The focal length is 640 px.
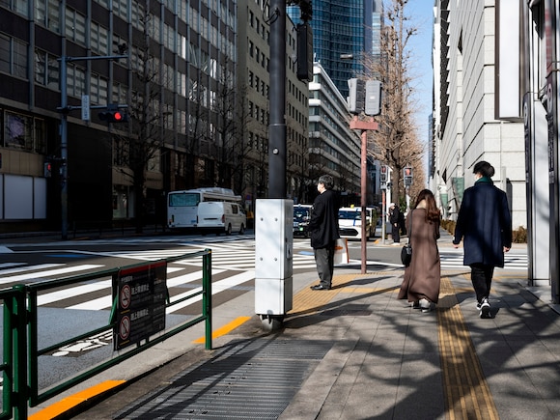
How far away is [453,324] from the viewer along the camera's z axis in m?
6.88

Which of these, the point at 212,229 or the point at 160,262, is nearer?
the point at 160,262

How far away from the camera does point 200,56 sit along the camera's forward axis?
54.6 meters

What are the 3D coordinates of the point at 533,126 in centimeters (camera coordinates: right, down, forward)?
(367, -120, 929)

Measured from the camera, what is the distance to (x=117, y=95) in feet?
134

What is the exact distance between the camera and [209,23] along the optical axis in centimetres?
5698

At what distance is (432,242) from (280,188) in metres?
2.27

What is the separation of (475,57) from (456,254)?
10.1 m

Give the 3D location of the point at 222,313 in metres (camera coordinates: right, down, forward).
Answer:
(-0.73, 1.32, 8.15)

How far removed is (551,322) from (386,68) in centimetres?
2853

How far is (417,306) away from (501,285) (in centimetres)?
346

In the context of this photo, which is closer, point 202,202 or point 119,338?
point 119,338

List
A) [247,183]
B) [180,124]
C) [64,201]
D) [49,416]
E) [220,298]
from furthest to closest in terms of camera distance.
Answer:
[247,183] → [180,124] → [64,201] → [220,298] → [49,416]

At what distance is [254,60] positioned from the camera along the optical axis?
6878cm

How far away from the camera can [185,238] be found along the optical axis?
103 feet

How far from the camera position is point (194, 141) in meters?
45.6

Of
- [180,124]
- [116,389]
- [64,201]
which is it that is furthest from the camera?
[180,124]

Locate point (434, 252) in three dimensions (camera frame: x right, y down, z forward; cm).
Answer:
(187, 51, 776)

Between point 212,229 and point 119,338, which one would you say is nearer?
point 119,338

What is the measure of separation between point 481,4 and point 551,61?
52.7 ft

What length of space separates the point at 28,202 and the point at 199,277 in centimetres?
2903

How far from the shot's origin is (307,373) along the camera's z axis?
4.90m

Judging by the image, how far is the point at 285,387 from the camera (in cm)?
452
